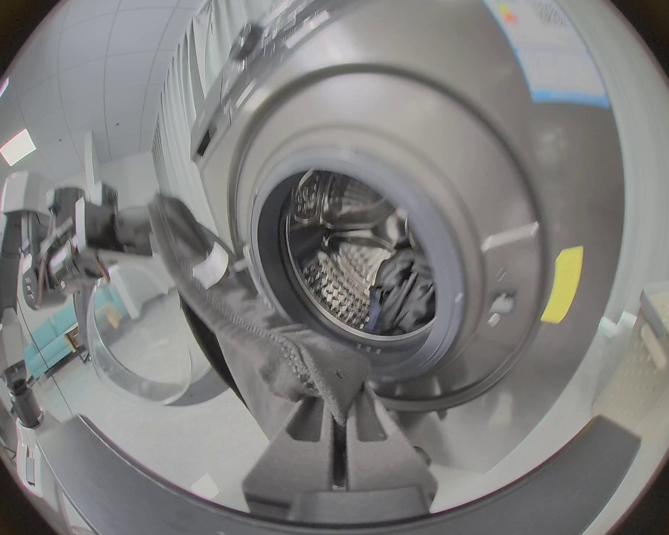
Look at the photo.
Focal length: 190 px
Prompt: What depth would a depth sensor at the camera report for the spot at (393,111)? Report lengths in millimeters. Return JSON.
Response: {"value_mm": 115}

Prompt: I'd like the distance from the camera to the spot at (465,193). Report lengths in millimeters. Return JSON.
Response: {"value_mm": 114}

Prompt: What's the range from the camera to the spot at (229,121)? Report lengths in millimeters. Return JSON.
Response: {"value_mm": 209}

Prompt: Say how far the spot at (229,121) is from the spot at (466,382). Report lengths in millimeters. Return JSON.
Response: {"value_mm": 457}

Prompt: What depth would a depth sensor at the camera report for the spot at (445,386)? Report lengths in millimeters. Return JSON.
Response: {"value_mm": 187}

